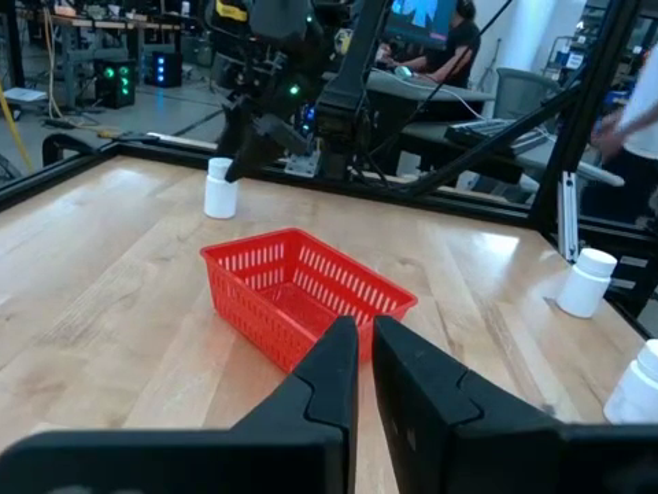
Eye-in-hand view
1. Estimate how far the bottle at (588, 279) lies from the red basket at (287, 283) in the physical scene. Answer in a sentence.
The straight-line distance between the red basket at (287, 283) and the bottle at (588, 279) is 32.7 centimeters.
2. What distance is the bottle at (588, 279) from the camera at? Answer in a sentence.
In camera coordinates, the bottle at (588, 279) has a depth of 48.0 centimeters.
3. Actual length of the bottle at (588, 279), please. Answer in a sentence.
Measured along its longest side, the bottle at (588, 279) is about 7.5 centimeters.
